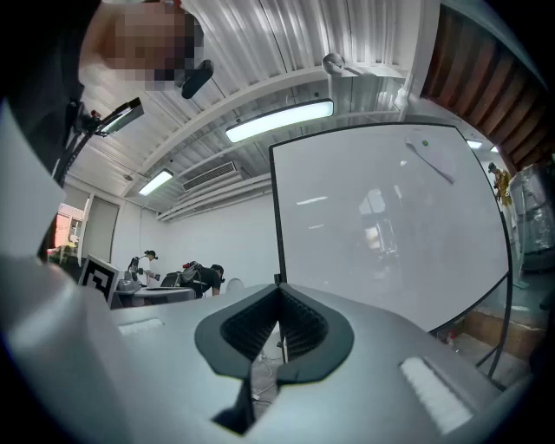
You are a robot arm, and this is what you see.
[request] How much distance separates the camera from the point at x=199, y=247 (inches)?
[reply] 105.0 in
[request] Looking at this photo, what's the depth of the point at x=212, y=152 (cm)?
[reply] 183.1 cm
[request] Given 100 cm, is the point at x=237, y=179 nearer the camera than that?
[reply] No
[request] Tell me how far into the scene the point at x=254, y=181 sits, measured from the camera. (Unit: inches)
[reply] 86.4 in
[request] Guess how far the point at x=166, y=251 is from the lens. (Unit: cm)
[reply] 297.2 cm
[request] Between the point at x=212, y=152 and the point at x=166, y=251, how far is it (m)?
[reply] 3.146 m
